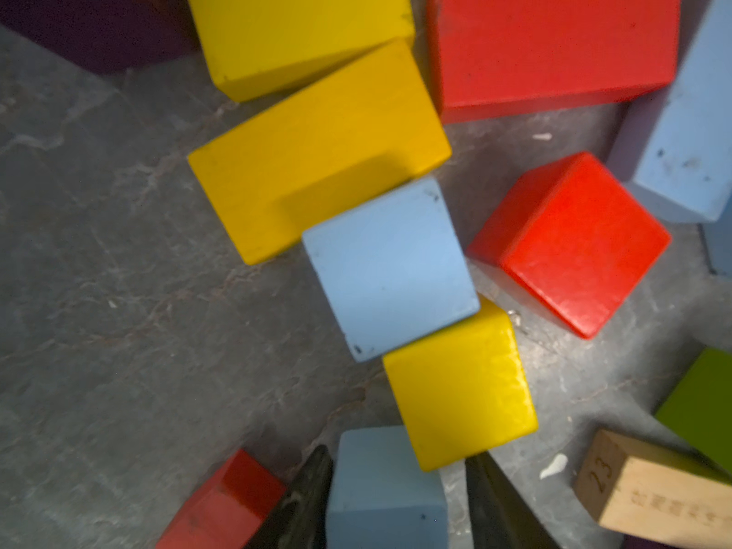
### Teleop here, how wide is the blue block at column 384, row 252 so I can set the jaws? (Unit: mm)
30 mm

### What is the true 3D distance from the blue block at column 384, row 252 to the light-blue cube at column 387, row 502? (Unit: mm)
56 mm

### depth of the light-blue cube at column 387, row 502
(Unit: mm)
74 mm

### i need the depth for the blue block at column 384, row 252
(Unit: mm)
65 mm

